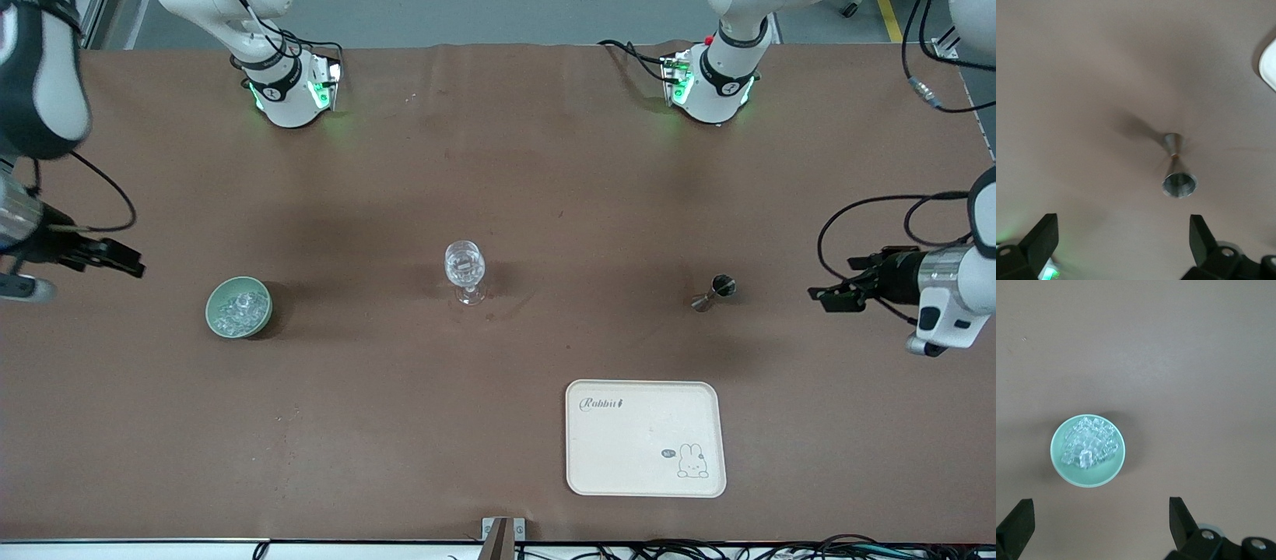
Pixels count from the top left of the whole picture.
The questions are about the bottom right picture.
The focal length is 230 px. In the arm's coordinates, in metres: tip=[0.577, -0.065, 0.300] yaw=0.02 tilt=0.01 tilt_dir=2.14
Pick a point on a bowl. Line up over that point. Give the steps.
Bowl: pixel (1088, 450)
Spot straight below the gripper: (1110, 435)
Offset right in the image: about -0.042 m
Offset up in the image: about -0.030 m
Image right, in the arm's axes = (cos(yaw), sin(yaw)) = (cos(0.02), sin(0.02)) = (1.000, 0.020)
Image up, in the arm's axes = (-sin(yaw), cos(yaw)) = (-0.020, 1.000)
Move = offset right * image right + offset up * image up = -0.042 * (1.000, 0.020) + (-0.030) * (-0.020, 1.000) = (-0.041, -0.031) m
Goal = tip + move = (0.577, -0.065) + (-0.041, -0.031) = (0.536, -0.096) m
Length of the move = sqrt((-0.041)^2 + (-0.031)^2) = 0.051 m
Already lined up (within 0.02 m)? 0.051 >= 0.02, so no
